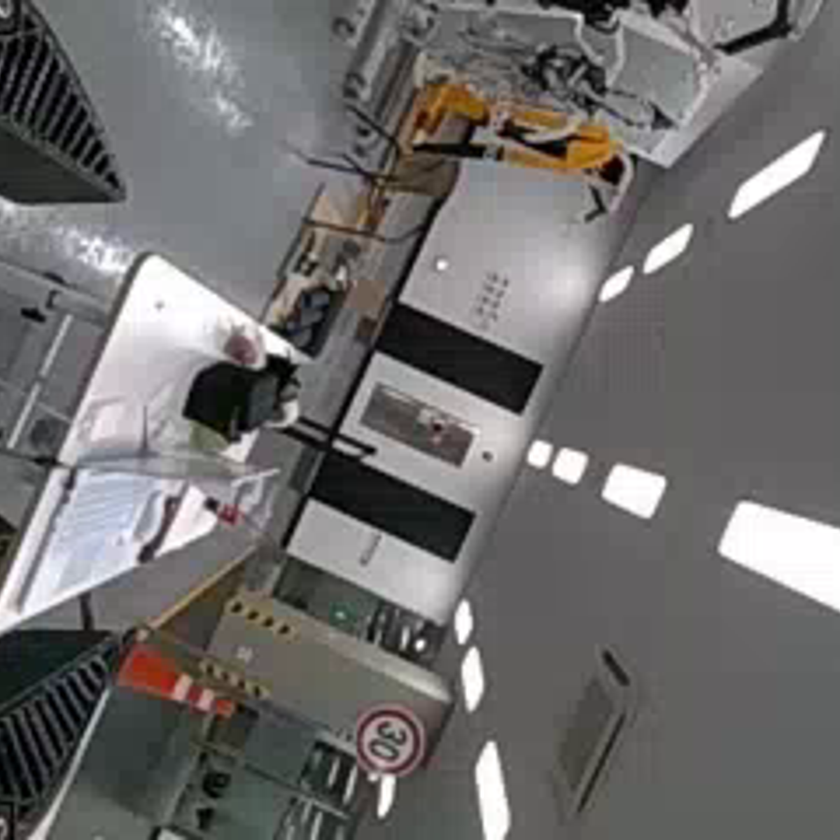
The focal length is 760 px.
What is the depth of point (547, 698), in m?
4.957
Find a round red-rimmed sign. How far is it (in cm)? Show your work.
Location: (390, 729)
Endpoints: (358, 742), (425, 742)
Size in the image = 425 − 358 = 67 px
Real size ≈ 44.1 cm
Distance from the camera = focal length × real size / size in the image = 760 × 44.1 / 67 = 500.2 cm
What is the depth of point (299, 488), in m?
9.624
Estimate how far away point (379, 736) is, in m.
5.017
